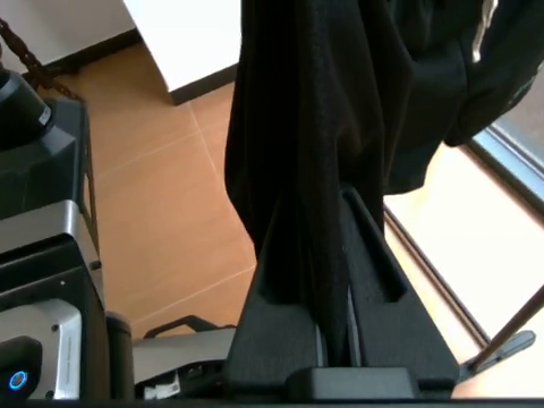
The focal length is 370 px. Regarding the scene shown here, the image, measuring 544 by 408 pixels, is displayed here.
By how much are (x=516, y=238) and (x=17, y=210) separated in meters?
1.272

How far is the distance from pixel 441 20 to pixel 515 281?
908mm

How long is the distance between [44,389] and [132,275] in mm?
1091

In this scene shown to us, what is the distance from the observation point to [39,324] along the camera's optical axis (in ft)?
1.196

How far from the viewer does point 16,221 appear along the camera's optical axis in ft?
1.429

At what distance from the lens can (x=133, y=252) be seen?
56.07 inches

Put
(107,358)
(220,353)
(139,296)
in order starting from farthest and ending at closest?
(139,296) → (220,353) → (107,358)

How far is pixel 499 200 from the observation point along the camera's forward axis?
1.203 meters

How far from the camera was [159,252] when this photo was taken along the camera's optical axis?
54.91 inches

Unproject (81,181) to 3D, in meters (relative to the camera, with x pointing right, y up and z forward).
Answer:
(-0.240, 0.028, 0.471)

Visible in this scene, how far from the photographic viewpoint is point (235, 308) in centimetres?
119.9

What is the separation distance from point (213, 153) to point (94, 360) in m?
1.309

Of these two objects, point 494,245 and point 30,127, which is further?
point 494,245

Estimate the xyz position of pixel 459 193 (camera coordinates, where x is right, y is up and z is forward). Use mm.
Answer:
(658, 38, 1251)

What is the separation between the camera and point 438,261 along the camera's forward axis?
3.740 feet

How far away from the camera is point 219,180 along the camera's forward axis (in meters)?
1.518

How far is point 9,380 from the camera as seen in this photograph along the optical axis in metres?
0.354

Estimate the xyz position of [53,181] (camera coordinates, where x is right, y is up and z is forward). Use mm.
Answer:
(-269, 27, 463)

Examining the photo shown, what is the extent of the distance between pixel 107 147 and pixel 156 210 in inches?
21.07

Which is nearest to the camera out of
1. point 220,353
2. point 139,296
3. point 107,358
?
point 107,358

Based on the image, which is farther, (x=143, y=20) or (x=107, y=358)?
(x=143, y=20)

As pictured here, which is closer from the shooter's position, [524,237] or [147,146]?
[524,237]

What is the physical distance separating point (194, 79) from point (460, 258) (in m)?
1.453
